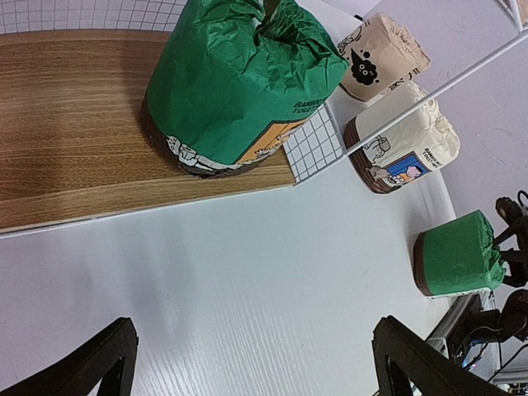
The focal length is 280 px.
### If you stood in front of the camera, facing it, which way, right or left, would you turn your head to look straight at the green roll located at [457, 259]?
left

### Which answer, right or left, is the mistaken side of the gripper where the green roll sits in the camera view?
left

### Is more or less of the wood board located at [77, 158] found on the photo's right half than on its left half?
less

